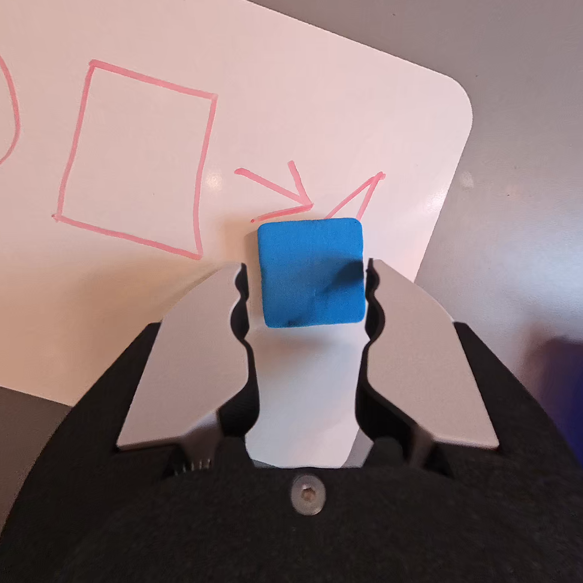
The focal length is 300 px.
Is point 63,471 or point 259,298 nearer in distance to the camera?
point 63,471

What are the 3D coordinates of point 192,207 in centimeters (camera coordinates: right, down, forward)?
(-5.2, -4.5, 16.1)

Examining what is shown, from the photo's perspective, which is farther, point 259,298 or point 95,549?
point 259,298

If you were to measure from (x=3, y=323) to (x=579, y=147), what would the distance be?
0.323m

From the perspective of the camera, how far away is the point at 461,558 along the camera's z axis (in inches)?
1.68

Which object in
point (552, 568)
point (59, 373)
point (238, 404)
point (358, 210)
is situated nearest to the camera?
point (552, 568)

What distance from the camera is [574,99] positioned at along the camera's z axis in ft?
0.476

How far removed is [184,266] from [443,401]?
140 millimetres

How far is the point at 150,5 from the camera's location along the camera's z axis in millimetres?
147

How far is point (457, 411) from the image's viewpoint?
0.214 feet

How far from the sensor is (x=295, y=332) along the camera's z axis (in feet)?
0.555

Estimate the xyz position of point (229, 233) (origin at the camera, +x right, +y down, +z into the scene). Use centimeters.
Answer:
(-3.3, -3.2, 16.2)

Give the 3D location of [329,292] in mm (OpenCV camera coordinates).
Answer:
(18, 0, 143)

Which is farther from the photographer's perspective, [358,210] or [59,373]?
[59,373]

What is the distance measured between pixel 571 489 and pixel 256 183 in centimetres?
15.6

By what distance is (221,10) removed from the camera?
14.6cm

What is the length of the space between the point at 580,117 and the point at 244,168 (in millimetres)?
178

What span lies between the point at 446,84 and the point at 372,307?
0.431ft

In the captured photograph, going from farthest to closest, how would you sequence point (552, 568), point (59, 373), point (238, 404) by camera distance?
1. point (59, 373)
2. point (238, 404)
3. point (552, 568)

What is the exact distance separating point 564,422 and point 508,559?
18.8 centimetres

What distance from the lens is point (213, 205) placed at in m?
0.160

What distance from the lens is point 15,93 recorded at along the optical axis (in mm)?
155

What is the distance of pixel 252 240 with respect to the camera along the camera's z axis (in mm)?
162
